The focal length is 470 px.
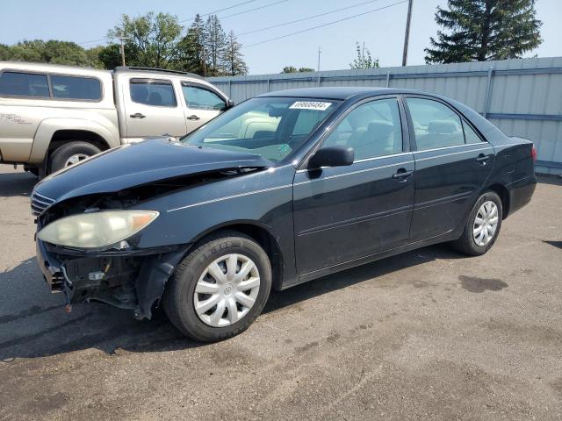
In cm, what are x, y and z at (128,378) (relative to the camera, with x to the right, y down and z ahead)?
(-87, 96, 266)

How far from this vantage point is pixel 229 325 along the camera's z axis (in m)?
3.06

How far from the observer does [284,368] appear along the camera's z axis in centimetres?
279

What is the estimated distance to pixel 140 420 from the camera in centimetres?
231

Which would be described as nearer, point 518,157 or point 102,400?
point 102,400

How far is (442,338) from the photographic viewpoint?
126 inches

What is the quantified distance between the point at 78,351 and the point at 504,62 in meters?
11.2

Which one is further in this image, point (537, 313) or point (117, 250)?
point (537, 313)

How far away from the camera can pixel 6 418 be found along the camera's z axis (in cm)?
229

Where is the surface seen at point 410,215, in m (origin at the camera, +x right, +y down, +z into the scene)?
(1.10, 0.04, 3.97)

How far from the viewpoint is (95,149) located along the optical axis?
7301mm

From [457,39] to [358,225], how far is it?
4394cm

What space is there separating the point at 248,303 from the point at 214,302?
260 millimetres

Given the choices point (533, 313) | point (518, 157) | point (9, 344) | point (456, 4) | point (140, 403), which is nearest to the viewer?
point (140, 403)

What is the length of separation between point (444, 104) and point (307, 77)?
11.5 meters

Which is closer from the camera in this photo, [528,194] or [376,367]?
[376,367]

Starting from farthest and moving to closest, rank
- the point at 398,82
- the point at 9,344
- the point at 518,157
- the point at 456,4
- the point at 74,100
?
the point at 456,4
the point at 398,82
the point at 74,100
the point at 518,157
the point at 9,344

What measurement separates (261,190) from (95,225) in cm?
104

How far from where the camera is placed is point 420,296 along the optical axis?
12.8 feet

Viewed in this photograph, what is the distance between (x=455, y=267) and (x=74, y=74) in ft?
20.6

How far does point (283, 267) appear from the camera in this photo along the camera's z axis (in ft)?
10.7

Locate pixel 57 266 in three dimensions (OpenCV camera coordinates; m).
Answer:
(-1.31, 0.33, 2.73)

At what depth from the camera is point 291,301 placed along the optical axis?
3.73 m
